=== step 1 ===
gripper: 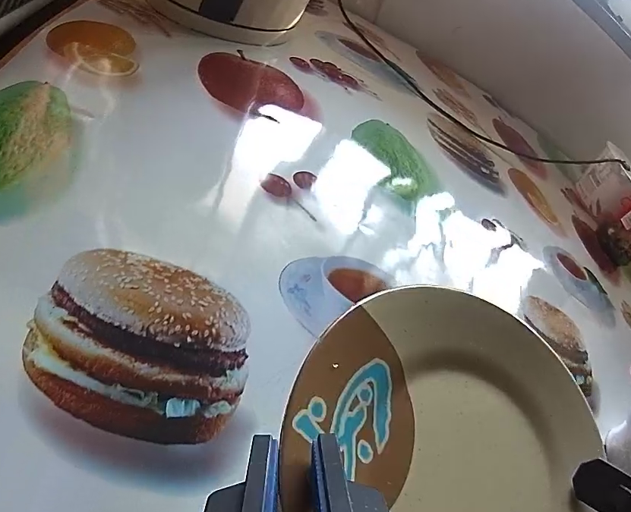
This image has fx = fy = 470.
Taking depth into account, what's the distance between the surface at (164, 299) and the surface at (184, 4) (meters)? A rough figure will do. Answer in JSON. {"result_m": 0.27}
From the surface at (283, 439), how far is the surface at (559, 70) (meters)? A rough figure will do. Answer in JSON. {"result_m": 0.66}
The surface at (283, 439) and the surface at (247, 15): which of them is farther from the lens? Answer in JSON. {"result": "surface at (247, 15)"}
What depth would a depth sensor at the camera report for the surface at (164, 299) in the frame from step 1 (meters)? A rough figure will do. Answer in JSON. {"result_m": 0.19}
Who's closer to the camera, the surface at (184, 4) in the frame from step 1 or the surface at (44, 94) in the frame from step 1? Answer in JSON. {"result": "surface at (44, 94) in the frame from step 1"}
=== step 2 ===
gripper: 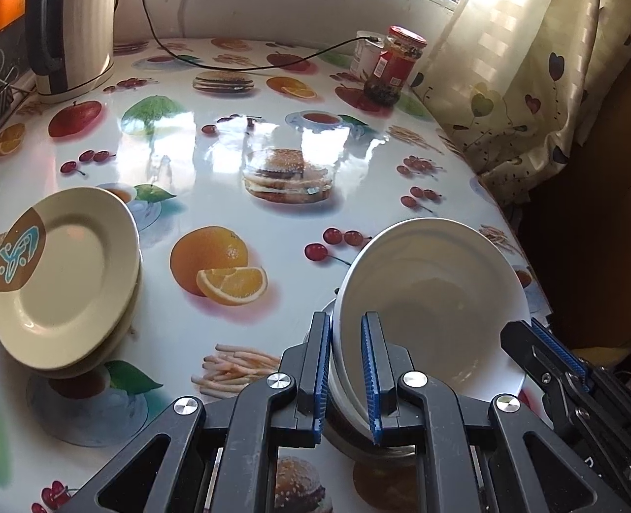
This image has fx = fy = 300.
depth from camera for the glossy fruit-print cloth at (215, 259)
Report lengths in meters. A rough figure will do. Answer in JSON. {"result_m": 0.23}
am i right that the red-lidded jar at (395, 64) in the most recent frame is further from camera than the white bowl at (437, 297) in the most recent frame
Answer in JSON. {"result": true}
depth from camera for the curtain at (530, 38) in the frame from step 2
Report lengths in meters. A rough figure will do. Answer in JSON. {"result_m": 0.35}
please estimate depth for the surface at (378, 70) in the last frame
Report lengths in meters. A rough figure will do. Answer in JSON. {"result_m": 0.42}
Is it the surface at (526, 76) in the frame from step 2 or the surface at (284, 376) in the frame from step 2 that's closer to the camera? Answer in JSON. {"result": "surface at (284, 376) in the frame from step 2"}
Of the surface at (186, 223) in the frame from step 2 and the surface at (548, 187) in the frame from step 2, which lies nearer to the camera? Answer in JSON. {"result": "surface at (186, 223) in the frame from step 2"}
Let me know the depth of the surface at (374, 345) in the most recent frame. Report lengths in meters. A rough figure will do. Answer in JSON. {"result_m": 0.09}
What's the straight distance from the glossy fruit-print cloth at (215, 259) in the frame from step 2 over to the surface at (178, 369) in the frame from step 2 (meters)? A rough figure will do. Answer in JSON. {"result_m": 0.09}
